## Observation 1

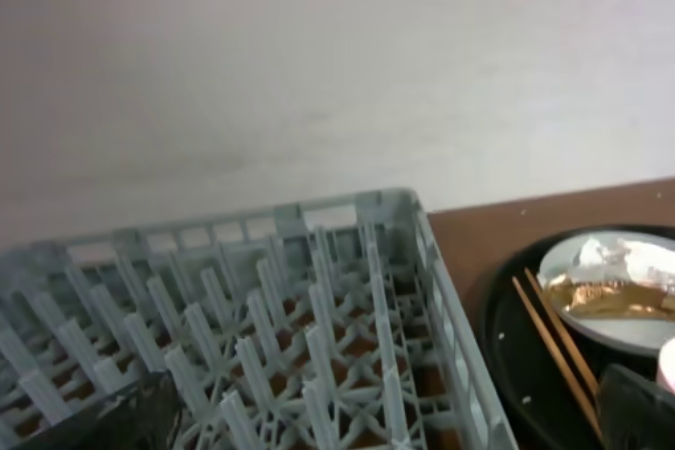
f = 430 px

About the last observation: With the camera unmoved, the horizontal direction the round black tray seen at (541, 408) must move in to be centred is left.
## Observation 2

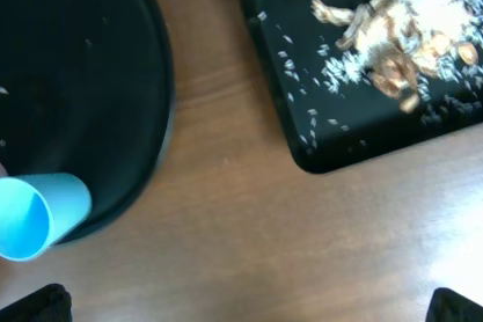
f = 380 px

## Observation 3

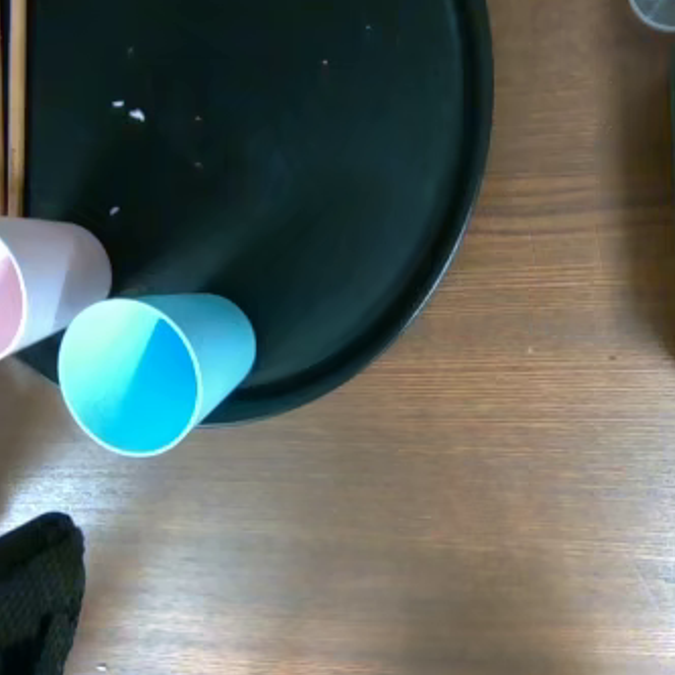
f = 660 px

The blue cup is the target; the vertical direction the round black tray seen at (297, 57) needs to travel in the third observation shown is down.
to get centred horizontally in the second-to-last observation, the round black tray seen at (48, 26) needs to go right.
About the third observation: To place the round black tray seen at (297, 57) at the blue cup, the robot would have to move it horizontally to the left in the image.
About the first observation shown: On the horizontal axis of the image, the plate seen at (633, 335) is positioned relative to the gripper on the right.
